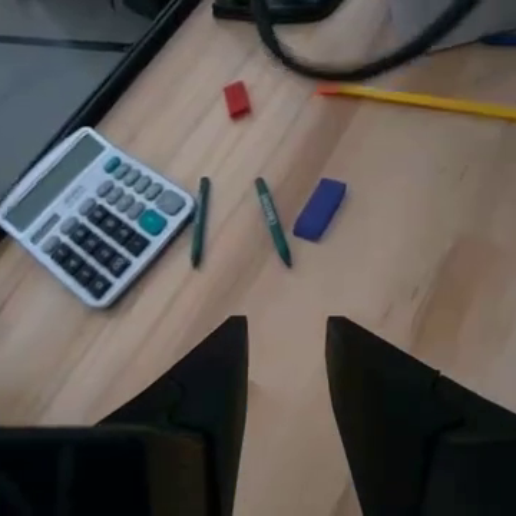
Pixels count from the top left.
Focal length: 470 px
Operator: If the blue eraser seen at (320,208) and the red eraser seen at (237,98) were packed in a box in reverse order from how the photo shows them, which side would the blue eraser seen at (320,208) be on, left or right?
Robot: Left
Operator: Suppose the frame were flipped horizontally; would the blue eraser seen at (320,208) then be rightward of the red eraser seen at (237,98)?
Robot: No
